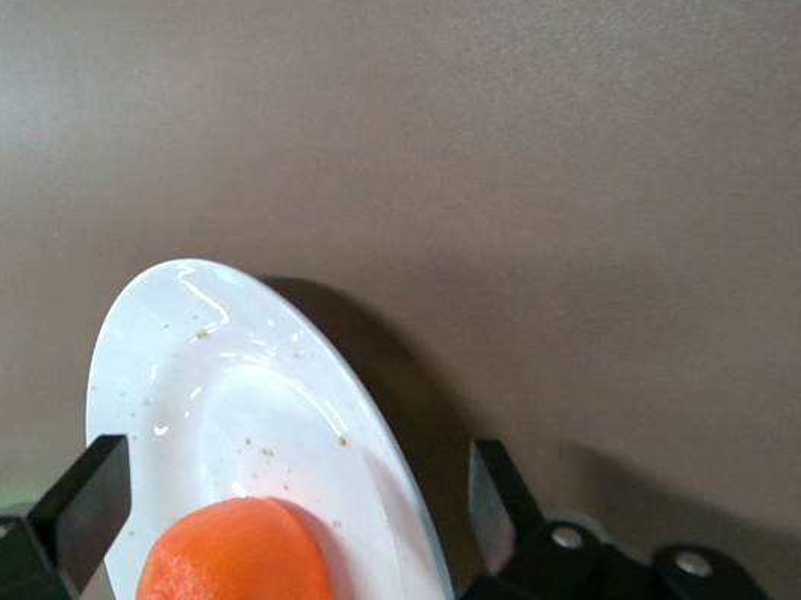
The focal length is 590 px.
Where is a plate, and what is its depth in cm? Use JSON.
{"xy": [235, 402], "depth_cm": 25.6}
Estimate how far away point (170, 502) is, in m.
0.291
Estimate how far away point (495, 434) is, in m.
0.181
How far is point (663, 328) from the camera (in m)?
0.146
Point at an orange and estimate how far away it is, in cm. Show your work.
Pixel: (238, 547)
Edges: (152, 549), (317, 549)
Size in the image = 317 - 152 = 165 px
Actual size ≈ 6.2 cm
Distance = focal length * actual size / size in the image = 590 * 6.2 / 165 = 22.2 cm
